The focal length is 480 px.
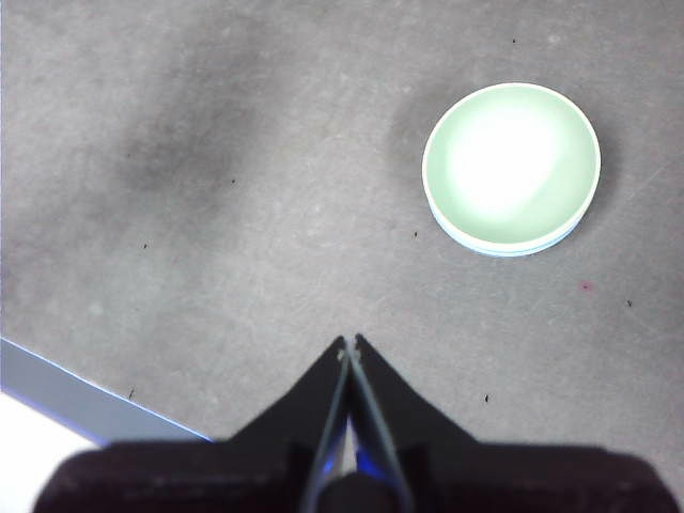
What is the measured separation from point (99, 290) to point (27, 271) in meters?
0.10

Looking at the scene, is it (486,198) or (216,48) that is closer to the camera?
(486,198)

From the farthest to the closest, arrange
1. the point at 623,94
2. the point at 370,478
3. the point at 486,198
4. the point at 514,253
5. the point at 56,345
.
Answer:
the point at 56,345, the point at 623,94, the point at 486,198, the point at 514,253, the point at 370,478

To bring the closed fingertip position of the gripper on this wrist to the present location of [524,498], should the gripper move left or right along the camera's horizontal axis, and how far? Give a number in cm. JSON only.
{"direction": "right", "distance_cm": 1.9}

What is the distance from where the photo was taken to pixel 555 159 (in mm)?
412

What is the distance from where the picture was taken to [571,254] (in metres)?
0.44

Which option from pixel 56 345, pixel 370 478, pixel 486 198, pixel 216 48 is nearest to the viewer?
pixel 370 478

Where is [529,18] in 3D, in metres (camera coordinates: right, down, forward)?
(0.192, -0.254, 0.520)

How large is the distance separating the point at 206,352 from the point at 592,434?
0.36 m

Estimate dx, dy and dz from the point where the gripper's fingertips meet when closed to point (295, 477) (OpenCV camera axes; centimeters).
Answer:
(-0.7, 0.3, -7.1)

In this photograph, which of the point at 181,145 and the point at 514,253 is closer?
the point at 514,253

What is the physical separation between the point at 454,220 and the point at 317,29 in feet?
1.05

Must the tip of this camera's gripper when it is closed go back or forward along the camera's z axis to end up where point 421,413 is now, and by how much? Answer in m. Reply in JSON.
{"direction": "back", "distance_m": 0.044}

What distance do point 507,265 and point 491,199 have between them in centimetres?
6.4

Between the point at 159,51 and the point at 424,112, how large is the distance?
1.163 ft

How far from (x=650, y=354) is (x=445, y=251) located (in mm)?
191

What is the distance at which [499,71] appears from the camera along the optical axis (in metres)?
0.51

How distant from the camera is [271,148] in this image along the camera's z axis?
1.771 feet

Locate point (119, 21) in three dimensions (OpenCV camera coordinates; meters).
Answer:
(-0.310, -0.312, 0.648)

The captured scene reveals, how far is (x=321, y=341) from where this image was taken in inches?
18.32

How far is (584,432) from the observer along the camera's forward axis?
39.8 centimetres

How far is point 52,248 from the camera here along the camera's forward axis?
560 millimetres

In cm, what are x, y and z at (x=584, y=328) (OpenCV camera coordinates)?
(20.3, 6.4, 42.1)

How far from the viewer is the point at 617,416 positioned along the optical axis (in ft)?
1.30

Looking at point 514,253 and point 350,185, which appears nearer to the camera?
point 514,253

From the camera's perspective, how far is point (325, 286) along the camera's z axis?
18.92 inches

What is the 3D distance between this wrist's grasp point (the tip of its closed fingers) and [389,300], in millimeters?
332
